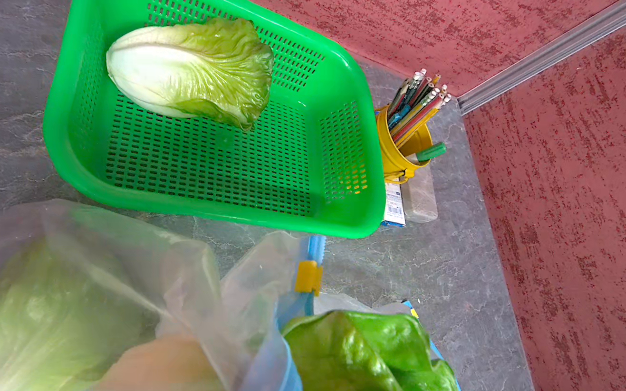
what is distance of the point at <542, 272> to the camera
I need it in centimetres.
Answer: About 76.6 cm.
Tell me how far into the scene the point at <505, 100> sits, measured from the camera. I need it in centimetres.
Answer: Somewhere near 86.4 cm.
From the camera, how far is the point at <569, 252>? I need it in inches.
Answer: I'd say 29.0 in.
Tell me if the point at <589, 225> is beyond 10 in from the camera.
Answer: Yes.
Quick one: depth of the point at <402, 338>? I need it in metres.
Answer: The depth is 0.131 m.
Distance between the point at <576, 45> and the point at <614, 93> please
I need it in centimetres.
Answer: ~11.6 cm
